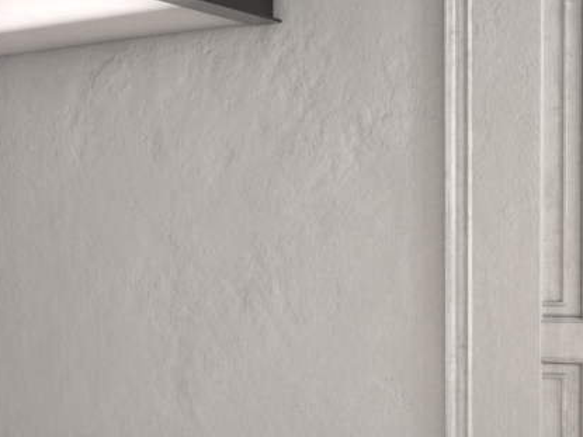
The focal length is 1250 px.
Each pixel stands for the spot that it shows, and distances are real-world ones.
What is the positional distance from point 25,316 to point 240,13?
2208mm

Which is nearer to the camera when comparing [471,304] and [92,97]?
[471,304]

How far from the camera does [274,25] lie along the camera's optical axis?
6033mm

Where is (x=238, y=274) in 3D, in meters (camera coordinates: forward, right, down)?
(6.12, -0.26, 0.28)

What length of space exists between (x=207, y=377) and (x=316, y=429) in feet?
2.19

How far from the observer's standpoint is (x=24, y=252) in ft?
22.5

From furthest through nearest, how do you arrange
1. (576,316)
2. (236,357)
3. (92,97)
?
(92,97) > (236,357) > (576,316)

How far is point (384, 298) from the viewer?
5.71 m

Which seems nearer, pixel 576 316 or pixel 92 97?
pixel 576 316

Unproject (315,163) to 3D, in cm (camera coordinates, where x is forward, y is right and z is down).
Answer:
(591, 11, -25)

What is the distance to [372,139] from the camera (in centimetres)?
575

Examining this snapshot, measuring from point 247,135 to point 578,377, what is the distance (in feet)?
6.43

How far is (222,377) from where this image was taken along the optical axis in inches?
242

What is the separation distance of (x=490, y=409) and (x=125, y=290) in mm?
2080

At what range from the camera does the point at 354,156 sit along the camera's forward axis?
5.80 metres

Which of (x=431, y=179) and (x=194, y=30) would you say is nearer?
(x=431, y=179)

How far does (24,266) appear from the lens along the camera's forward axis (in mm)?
6845

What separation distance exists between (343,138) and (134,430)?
75.6 inches

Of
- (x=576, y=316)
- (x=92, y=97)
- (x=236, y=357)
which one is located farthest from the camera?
(x=92, y=97)

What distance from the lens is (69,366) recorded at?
6.67 m

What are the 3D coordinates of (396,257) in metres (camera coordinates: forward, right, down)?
(5.68, 0.48, 0.18)

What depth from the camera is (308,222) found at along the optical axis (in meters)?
5.92

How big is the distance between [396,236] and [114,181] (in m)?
1.66
